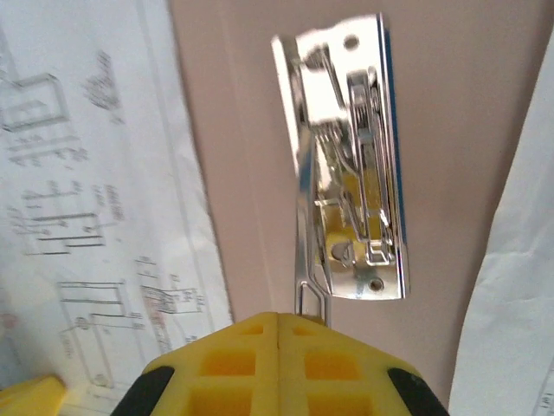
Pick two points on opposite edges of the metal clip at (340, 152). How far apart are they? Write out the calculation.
Real size ≈ 9.9 cm
Edge pixels: (329, 28), (354, 299)
Size in the image = √((354 - 329)² + (299 - 28)²) = 272 px
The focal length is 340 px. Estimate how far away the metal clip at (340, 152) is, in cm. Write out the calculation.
Depth = focal length · real size / size in the image = 340 · 9.9 / 272 = 12.4 cm
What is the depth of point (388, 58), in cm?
10.8
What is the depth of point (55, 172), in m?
0.172
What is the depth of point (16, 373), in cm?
24.4
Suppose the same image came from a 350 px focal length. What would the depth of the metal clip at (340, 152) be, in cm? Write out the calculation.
Depth = focal length · real size / size in the image = 350 · 9.9 / 272 = 12.7 cm
